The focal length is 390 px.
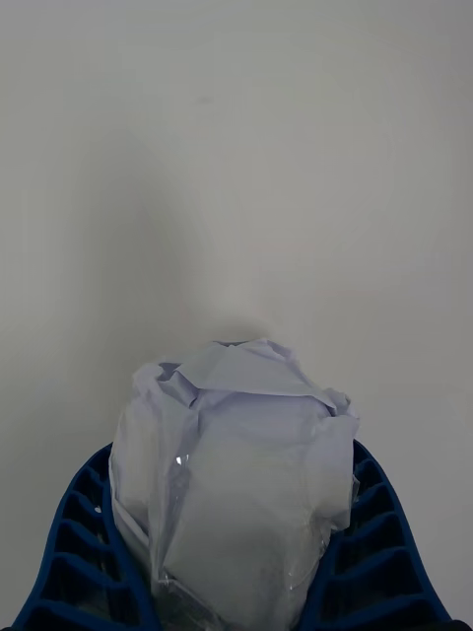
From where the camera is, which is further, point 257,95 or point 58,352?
point 257,95

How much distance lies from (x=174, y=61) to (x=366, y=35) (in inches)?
3.53

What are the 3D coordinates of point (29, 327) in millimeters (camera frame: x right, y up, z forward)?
(-73, -4, 137)

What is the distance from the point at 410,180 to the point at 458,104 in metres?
0.051

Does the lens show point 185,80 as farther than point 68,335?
Yes

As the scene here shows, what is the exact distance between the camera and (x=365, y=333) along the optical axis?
145 mm

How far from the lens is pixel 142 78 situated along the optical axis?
0.535 feet

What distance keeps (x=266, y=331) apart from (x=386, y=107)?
120mm

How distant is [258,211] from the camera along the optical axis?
15.6 cm

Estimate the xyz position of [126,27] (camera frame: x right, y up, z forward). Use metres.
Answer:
(-0.047, 0.126, 0.166)

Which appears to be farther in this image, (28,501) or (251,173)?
(251,173)

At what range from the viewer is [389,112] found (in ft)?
0.572

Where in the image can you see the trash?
(237, 472)

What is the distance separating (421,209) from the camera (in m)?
0.162

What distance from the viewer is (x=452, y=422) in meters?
0.141

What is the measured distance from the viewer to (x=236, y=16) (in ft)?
0.565

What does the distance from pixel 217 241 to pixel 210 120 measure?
5.5cm

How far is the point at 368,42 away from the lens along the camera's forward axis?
177 mm
